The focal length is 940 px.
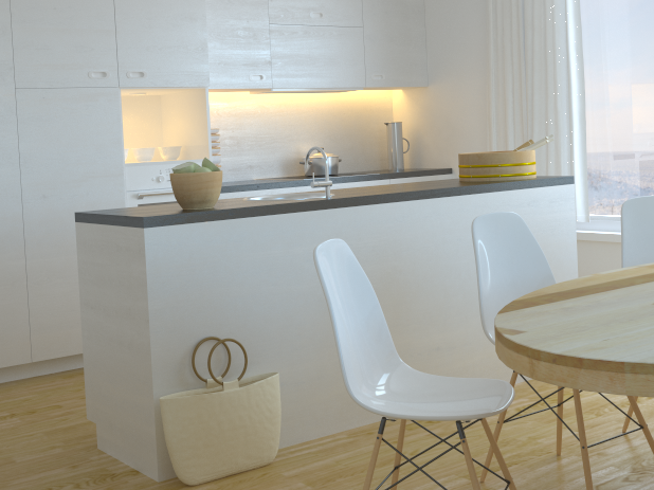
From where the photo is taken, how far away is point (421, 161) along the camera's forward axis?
702cm

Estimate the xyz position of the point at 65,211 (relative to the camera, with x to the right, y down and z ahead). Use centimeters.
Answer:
(-141, -18, 496)

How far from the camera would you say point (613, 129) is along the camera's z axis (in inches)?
230

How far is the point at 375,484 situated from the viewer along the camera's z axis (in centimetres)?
330

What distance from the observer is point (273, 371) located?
366 centimetres

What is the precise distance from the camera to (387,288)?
4.01m

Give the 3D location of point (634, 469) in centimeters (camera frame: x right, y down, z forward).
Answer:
(105, 77, 339)

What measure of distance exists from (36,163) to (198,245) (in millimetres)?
1831

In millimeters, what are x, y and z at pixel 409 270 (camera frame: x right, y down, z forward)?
(349, 106, 4086)

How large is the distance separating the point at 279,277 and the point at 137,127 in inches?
101

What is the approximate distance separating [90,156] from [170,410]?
220 centimetres

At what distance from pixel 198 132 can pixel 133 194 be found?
625 millimetres

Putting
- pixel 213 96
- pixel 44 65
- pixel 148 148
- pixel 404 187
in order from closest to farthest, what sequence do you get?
pixel 404 187 → pixel 44 65 → pixel 148 148 → pixel 213 96

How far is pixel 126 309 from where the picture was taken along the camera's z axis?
3.44 meters

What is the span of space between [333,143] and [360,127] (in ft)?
0.93

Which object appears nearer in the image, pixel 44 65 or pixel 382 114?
pixel 44 65

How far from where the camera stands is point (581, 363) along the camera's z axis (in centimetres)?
193

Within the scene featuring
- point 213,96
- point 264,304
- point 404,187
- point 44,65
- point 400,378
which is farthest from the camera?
point 213,96

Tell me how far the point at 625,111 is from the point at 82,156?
3236 mm

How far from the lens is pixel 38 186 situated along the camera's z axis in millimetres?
4858

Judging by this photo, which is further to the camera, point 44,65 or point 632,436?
point 44,65

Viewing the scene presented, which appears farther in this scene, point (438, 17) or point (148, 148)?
point (438, 17)

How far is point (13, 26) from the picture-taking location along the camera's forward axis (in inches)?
186
